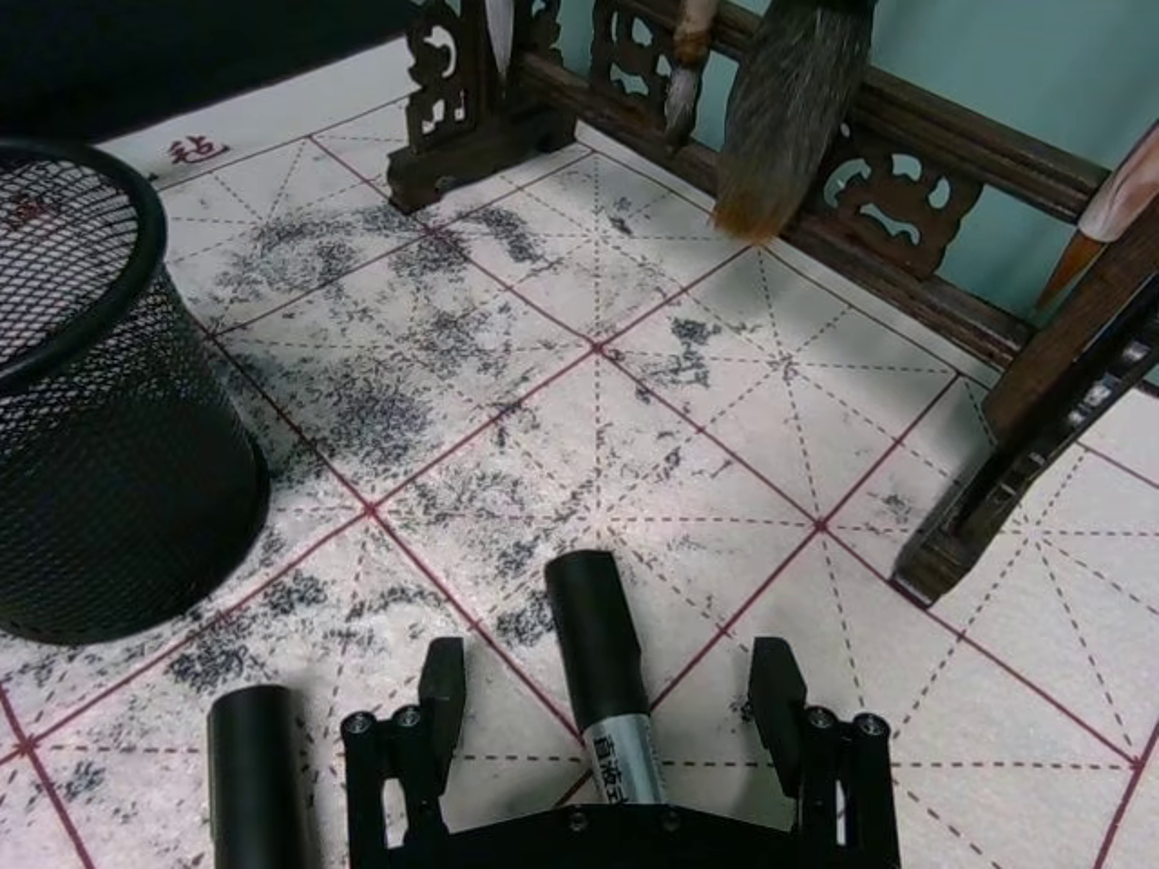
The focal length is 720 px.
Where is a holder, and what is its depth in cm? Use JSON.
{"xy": [109, 401], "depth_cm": 14.6}
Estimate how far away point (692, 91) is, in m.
0.226
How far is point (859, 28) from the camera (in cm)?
16.9
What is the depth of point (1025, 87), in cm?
25.5
